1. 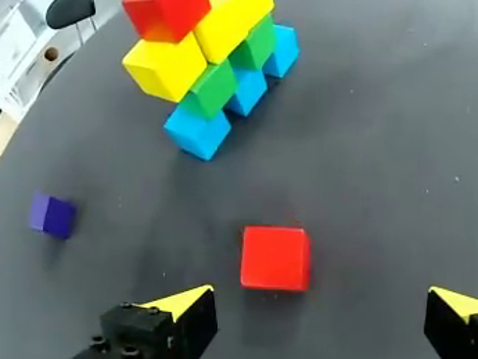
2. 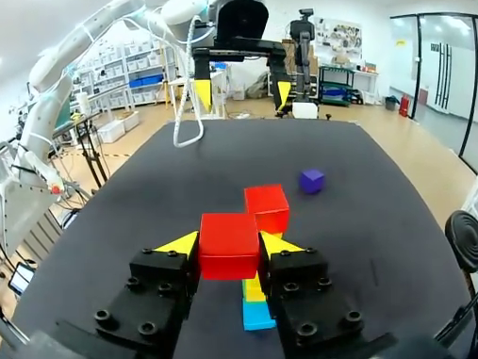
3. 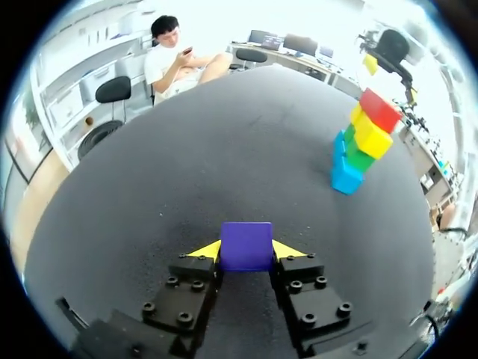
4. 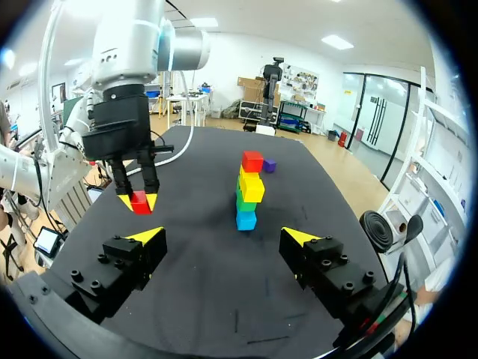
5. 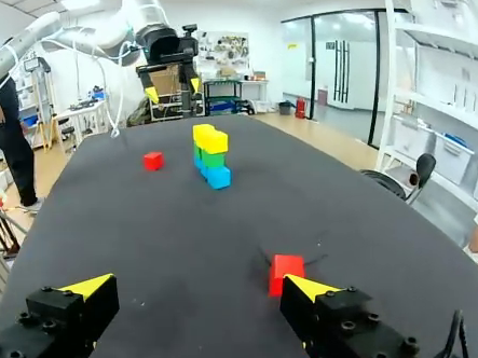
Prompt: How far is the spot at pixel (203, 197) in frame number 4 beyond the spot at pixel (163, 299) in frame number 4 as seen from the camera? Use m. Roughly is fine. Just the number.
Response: 0.19

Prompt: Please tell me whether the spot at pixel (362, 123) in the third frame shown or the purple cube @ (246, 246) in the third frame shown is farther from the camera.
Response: spot at pixel (362, 123) in the third frame shown

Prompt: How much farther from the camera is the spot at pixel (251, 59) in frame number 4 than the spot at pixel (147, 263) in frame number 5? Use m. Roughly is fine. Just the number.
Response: 3.17

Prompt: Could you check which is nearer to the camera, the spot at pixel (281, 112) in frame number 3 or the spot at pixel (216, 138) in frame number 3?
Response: spot at pixel (216, 138) in frame number 3

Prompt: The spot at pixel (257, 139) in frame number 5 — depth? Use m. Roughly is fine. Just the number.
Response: 0.65

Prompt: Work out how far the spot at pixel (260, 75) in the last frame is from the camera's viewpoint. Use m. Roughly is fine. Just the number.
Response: 4.85

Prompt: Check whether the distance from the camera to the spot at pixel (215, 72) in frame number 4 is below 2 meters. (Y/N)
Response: N

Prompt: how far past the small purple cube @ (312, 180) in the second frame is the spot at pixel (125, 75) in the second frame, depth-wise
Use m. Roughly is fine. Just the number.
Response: 3.45

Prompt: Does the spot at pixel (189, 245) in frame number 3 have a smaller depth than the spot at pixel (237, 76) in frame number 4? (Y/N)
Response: Y

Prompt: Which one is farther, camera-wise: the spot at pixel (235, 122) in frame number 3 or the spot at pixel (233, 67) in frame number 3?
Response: spot at pixel (233, 67) in frame number 3

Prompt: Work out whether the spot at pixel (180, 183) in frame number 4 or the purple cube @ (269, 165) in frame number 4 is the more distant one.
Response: purple cube @ (269, 165) in frame number 4

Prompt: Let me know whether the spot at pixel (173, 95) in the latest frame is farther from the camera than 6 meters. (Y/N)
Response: N

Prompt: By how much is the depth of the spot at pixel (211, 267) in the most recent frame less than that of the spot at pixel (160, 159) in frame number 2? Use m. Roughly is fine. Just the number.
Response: 0.22

